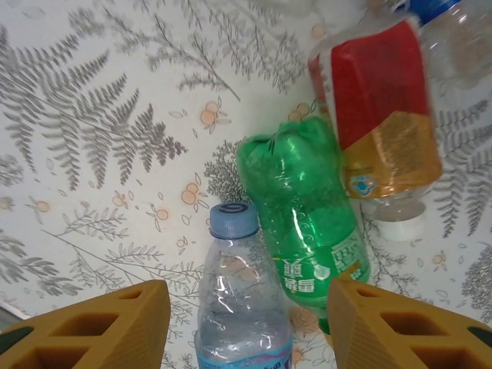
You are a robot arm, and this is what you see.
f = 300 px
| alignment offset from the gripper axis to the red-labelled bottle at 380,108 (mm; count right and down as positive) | [69, -38] |
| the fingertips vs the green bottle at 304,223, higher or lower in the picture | lower |
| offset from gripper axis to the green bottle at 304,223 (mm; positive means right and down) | [32, 24] |
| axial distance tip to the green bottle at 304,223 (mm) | 75 |
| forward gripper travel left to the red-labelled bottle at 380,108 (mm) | 90 |
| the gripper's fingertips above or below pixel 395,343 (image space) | above |
